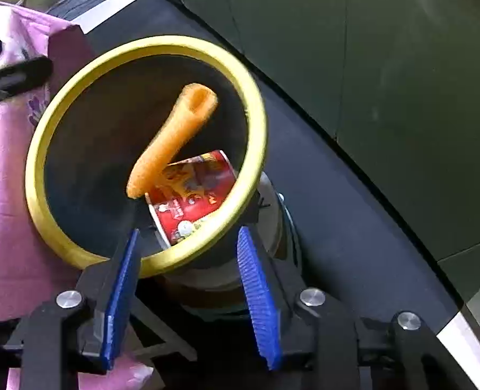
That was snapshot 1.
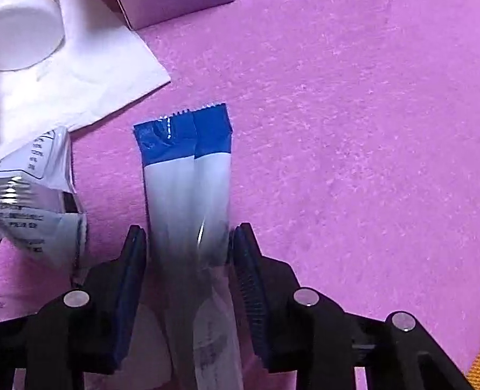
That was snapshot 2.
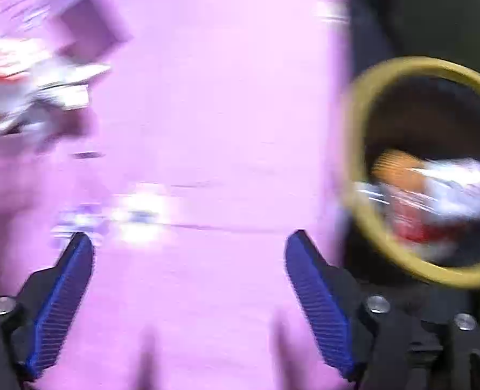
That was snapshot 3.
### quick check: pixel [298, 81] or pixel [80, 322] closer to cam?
Pixel [80, 322]

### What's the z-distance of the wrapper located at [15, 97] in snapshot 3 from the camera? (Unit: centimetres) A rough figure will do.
25 centimetres

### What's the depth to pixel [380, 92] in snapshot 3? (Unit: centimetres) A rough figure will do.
30 centimetres

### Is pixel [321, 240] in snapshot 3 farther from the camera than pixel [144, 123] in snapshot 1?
No

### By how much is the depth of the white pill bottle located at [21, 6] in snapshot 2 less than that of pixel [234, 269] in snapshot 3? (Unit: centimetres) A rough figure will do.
11 centimetres

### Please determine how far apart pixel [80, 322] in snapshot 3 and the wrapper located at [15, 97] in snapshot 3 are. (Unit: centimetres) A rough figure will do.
21 centimetres

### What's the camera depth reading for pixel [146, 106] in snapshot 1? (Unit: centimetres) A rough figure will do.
37 centimetres

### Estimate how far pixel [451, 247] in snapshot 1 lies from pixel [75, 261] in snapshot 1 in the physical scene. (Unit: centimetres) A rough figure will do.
68 centimetres

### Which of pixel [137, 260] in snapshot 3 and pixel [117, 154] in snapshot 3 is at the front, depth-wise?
Pixel [137, 260] in snapshot 3

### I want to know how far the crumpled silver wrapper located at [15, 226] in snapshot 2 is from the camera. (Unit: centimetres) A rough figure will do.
10 centimetres

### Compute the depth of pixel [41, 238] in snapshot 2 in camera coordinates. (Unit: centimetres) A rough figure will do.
11 centimetres

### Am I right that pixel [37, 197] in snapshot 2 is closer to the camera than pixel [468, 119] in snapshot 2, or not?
Yes

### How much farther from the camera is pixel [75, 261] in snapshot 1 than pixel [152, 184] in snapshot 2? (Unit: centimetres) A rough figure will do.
11 centimetres

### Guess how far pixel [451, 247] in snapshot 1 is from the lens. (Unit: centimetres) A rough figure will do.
60 centimetres

